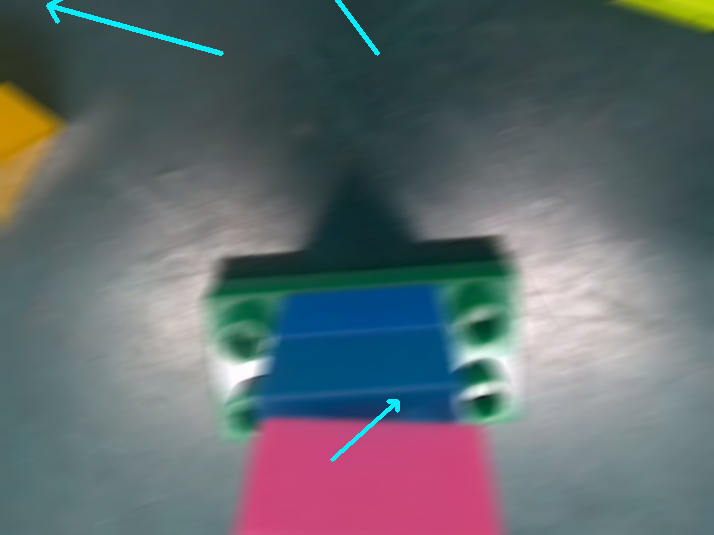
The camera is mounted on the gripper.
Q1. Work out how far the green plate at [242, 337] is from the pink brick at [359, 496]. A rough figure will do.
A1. 6 centimeters

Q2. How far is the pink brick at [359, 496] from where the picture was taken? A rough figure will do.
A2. 8 centimeters

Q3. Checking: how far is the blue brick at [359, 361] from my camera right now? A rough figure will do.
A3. 11 centimeters

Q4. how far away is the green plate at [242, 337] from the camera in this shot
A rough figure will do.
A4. 14 centimeters

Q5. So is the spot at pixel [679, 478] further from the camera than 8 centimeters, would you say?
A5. yes

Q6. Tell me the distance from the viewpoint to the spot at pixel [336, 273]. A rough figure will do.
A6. 14 centimeters

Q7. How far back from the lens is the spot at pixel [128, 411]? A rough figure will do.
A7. 16 centimeters

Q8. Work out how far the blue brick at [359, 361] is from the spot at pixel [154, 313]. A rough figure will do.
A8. 6 centimeters

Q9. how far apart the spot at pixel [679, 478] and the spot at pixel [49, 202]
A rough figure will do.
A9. 15 centimeters

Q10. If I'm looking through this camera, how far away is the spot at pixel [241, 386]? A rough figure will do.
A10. 14 centimeters

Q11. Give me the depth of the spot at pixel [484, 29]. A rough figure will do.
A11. 12 centimeters

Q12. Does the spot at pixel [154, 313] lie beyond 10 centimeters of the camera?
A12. yes

